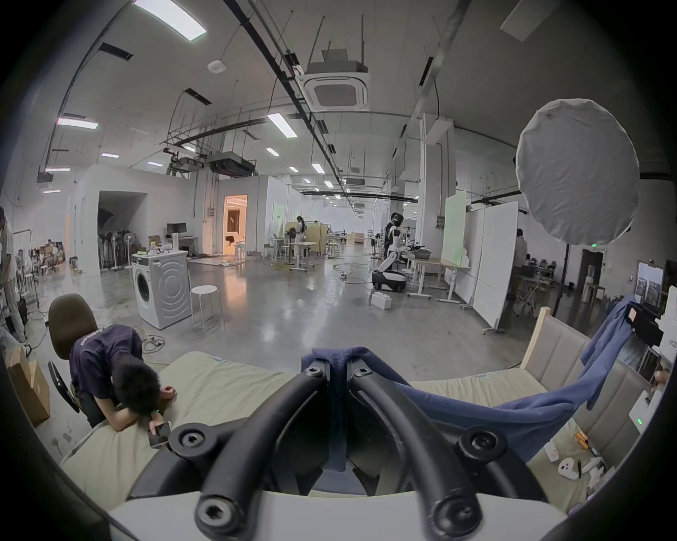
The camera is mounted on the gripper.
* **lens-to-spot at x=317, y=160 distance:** 6.68 m.
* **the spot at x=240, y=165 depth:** 5.49 m.
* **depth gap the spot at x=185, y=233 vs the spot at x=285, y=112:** 2.27 m.
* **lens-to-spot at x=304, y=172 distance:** 7.13 m.
